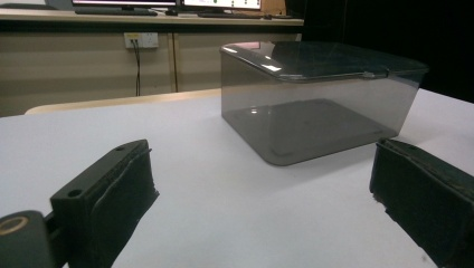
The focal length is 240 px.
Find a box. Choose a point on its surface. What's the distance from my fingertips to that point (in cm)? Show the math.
Where the fingertips would meet: pixel (259, 148), depth ≈ 11.2 cm
Box: pixel (319, 97), depth ≈ 23.9 cm
Forward = object depth − fingertip depth = 23.9 − 11.2 = 12.7 cm
Right of the fingertips ≈ 7.1 cm
Down from the fingertips ≈ -4.2 cm
Total distance = √(forward² + right² + down²) = √(12.7² + 7.1² + (-4.2)²) = 15.1 cm
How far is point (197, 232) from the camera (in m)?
0.182
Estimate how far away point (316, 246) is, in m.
0.178
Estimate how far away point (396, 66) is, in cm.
27.6
